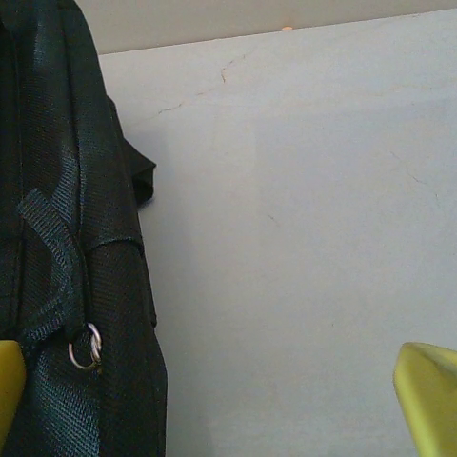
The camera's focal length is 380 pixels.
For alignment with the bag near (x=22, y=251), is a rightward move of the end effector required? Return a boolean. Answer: False
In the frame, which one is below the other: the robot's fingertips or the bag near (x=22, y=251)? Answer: The robot's fingertips
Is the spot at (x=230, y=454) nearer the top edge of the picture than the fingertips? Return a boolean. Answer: False
